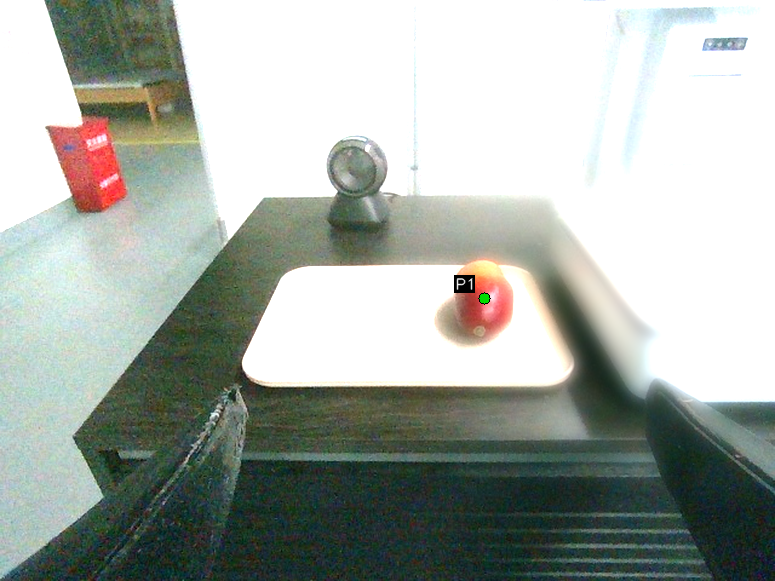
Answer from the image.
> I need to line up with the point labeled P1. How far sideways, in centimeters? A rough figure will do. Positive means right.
7
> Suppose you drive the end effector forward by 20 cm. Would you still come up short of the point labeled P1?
yes
